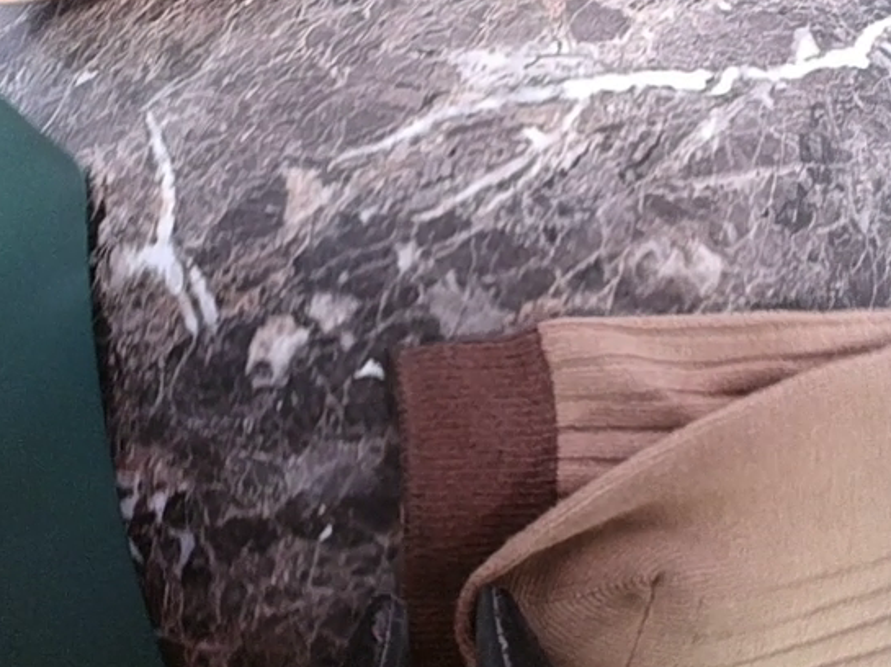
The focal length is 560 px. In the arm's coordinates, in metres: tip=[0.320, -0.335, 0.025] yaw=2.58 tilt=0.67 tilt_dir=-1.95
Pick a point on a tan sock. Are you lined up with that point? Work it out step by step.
Tan sock: at (749, 551)
Where the gripper would land, going straight down: (449, 594)
Offset right in the picture ≈ 0.061 m
Offset up in the picture ≈ 0.004 m
Picture right, in the arm's axes = (cos(yaw), sin(yaw)) = (cos(2.58), sin(2.58)) = (-0.846, 0.533)
Picture up, in the arm's axes = (-sin(yaw), cos(yaw)) = (-0.533, -0.846)
Move = offset right × picture right + offset up × picture up = 0.061 × (-0.846, 0.533) + 0.004 × (-0.533, -0.846) = (-0.054, 0.029) m
New position = tip + move = (0.320, -0.335) + (-0.054, 0.029) = (0.266, -0.306) m
Distance to move = √((-0.054)² + 0.029²) = 0.061 m
Lined up (within 0.02 m)? 0.061 ≥ 0.02, so no
